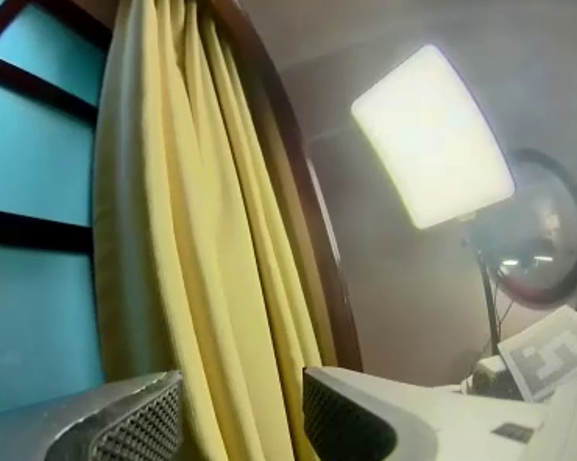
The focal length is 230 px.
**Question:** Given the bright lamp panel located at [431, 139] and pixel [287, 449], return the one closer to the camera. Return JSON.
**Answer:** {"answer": "pixel [287, 449]"}

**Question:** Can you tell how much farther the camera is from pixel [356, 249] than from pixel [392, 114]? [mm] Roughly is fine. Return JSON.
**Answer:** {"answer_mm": 277}

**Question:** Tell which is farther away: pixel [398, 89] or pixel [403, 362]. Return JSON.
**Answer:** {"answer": "pixel [403, 362]"}

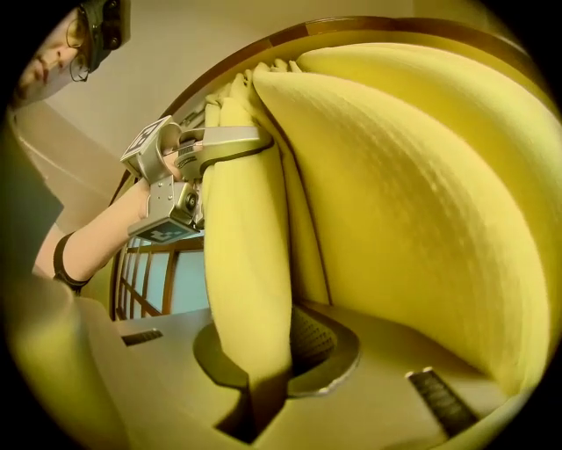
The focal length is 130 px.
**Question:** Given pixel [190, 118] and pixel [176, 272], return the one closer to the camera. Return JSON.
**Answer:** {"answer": "pixel [176, 272]"}

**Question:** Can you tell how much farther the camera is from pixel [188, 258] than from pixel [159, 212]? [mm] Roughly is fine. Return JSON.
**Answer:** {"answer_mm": 241}

